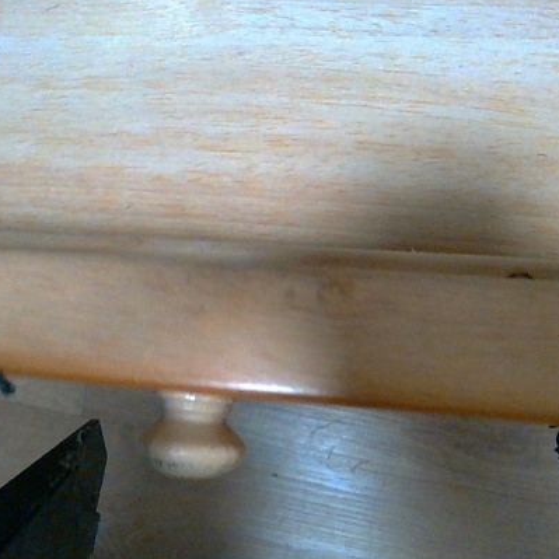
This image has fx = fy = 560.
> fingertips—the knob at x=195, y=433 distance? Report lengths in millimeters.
28
